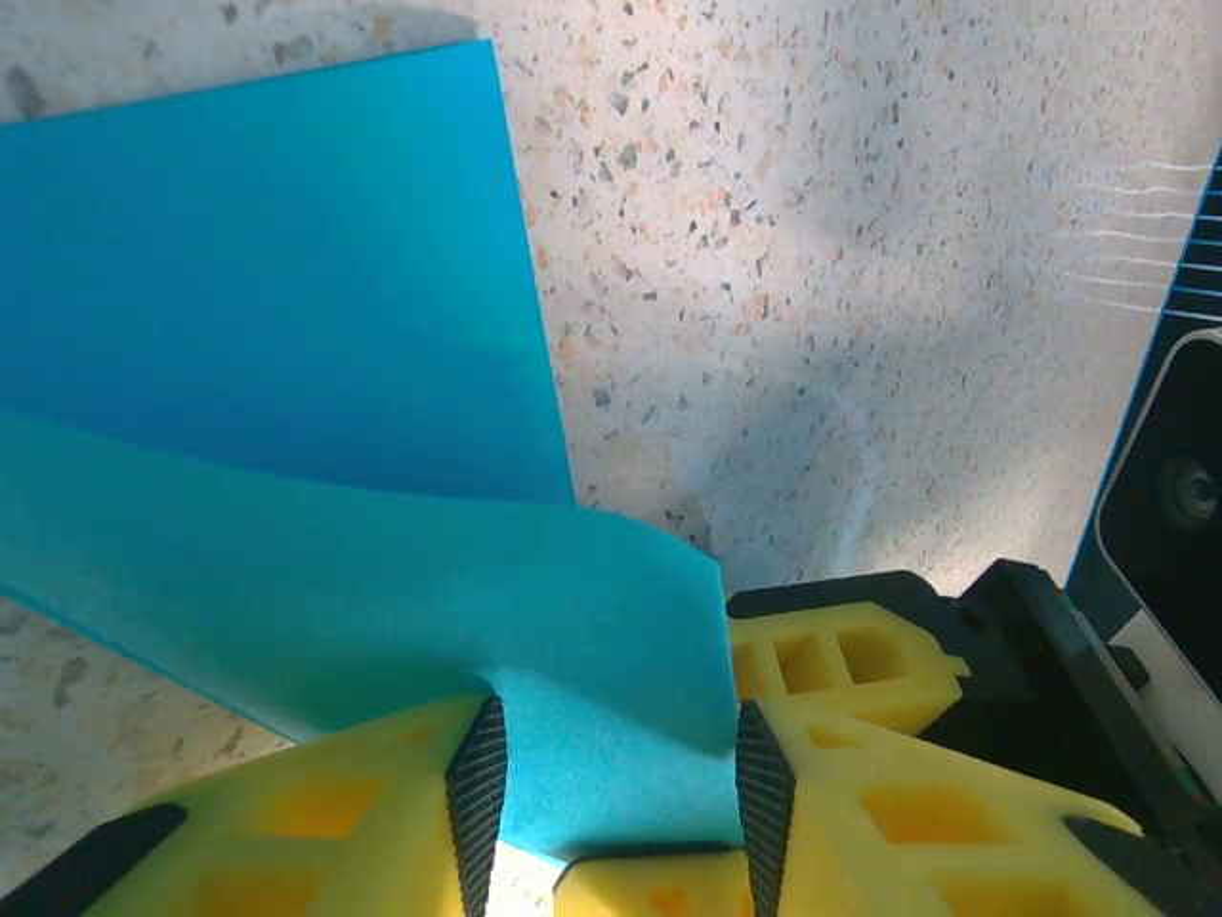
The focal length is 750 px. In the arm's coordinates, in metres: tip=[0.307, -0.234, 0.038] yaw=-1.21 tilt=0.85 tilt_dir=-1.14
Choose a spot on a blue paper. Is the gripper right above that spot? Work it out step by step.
Blue paper: pixel (270, 276)
Going straight down, the gripper lands at: (611, 724)
Offset right in the image ≈ -0.021 m
Offset up in the image ≈ 0.057 m
Image right, in the arm's axes = (cos(yaw), sin(yaw)) = (cos(-1.21), sin(-1.21)) = (0.353, -0.936)
Image up, in the arm's axes = (-sin(yaw), cos(yaw)) = (0.936, 0.353)
Move = offset right × image right + offset up × image up = -0.021 × (0.353, -0.936) + 0.057 × (0.936, 0.353) = (0.046, 0.040) m
New position = tip + move = (0.307, -0.234) + (0.046, 0.040) = (0.353, -0.194) m
Length of the move = √(0.046² + 0.040²) = 0.061 m
Lined up (within 0.02 m)? 0.061 ≥ 0.02, so no
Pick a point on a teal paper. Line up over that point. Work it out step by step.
Teal paper: pixel (319, 606)
Going straight down, the gripper lands at: (611, 724)
Offset right in the image ≈ -0.026 m
Offset up in the image ≈ 0.025 m
Image right, in the arm's axes = (cos(yaw), sin(yaw)) = (cos(-1.21), sin(-1.21)) = (0.353, -0.936)
Image up, in the arm's axes = (-sin(yaw), cos(yaw)) = (0.936, 0.353)
Move = offset right × image right + offset up × image up = -0.026 × (0.353, -0.936) + 0.025 × (0.936, 0.353) = (0.014, 0.033) m
New position = tip + move = (0.307, -0.234) + (0.014, 0.033) = (0.321, -0.201) m
Length of the move = √(0.014² + 0.033²) = 0.036 m
Lined up to begin with (within 0.02 m)? 0.036 ≥ 0.02, so no
